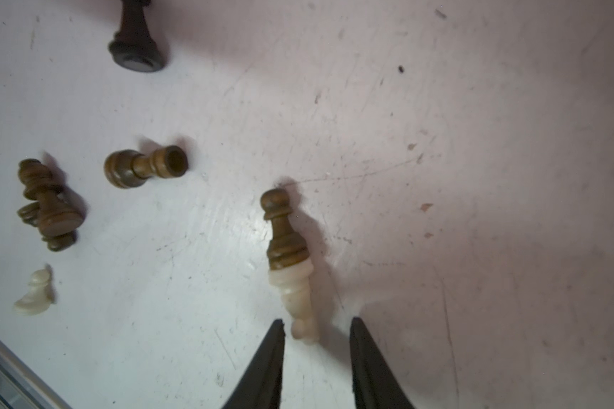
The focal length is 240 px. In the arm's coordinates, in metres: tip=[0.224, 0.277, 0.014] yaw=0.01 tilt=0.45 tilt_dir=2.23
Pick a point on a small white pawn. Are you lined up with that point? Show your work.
Small white pawn: pixel (35, 303)
Where the gripper would land: (325, 318)
Offset right in the image ~ -0.187 m
Offset up in the image ~ -0.020 m, ignoring height (the point only appears above the landing spot because of the viewpoint)
Image right, in the arm's axes = (cos(yaw), sin(yaw)) = (cos(0.01), sin(0.01)) = (1.000, 0.010)
Image up, in the arm's axes = (-sin(yaw), cos(yaw)) = (-0.010, 1.000)
Move = offset right * image right + offset up * image up = -0.187 * (1.000, 0.010) + (-0.020) * (-0.010, 1.000) = (-0.187, -0.022) m
Goal = tip + move = (0.224, 0.277) + (-0.187, -0.022) = (0.037, 0.255) m
Length of the move = sqrt((-0.187)**2 + (-0.022)**2) = 0.188 m
Lined up (within 0.02 m)? 0.188 >= 0.02, so no
